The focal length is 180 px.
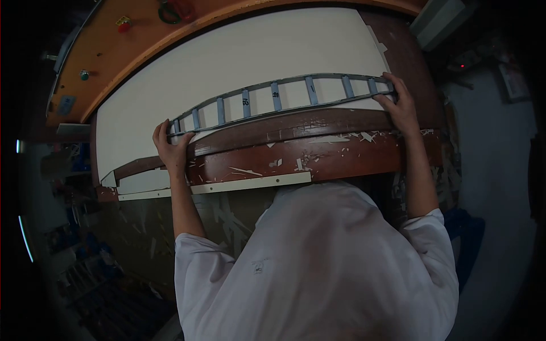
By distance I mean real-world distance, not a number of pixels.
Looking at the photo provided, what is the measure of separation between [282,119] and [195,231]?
0.330m

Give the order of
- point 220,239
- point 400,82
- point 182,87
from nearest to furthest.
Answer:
point 400,82 < point 182,87 < point 220,239

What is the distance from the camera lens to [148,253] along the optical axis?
6.522 feet

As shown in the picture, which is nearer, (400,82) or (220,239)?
(400,82)

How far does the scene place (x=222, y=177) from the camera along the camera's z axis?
44.8 cm

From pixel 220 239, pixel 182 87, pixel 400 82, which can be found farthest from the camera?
pixel 220 239

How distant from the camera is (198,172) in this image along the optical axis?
0.457 meters

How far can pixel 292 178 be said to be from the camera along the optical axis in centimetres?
39.9

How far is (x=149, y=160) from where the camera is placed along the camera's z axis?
1.522ft

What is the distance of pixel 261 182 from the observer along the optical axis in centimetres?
40.6

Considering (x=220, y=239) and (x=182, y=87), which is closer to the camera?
(x=182, y=87)

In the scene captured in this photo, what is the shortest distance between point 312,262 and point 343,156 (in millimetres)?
270

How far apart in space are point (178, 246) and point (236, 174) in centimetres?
23.0

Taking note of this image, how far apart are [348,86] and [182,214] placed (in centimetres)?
48.0

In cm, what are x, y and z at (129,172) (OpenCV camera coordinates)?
(-55.8, -2.5, 49.0)

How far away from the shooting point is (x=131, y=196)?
518mm

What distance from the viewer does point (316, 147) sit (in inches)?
15.60

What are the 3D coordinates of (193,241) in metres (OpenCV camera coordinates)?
(-0.182, 0.137, 0.333)

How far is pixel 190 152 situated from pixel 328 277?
1.434 feet

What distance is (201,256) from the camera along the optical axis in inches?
12.46

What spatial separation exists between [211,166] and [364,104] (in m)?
0.409

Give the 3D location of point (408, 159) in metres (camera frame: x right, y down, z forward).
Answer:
(0.295, -0.043, 0.306)
